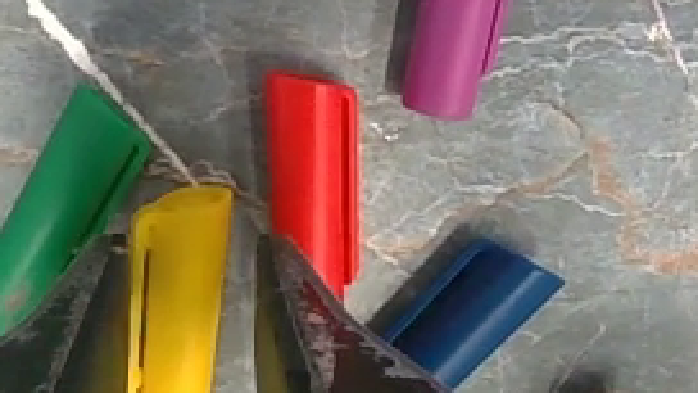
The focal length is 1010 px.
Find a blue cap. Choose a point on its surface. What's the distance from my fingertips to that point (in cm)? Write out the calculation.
Where the fingertips would meet: at (189, 259), depth ~ 14.9 cm
Blue cap: at (488, 291), depth ~ 15.6 cm
Ahead = object depth - fingertip depth = 15.6 - 14.9 = 0.7 cm
Right of the fingertips ~ 4.7 cm
Down from the fingertips ~ 0.6 cm
Total distance = sqrt(ahead**2 + right**2 + down**2) = sqrt(0.7**2 + 4.7**2 + 0.6**2) = 4.8 cm
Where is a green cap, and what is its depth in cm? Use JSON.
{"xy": [91, 163], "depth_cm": 14.6}
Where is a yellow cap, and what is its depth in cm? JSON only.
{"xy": [180, 232], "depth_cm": 14.7}
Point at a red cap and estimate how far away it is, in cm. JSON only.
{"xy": [311, 124], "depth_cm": 14.6}
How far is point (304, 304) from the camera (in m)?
0.113
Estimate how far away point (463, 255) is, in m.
0.160
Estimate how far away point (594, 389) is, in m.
0.172
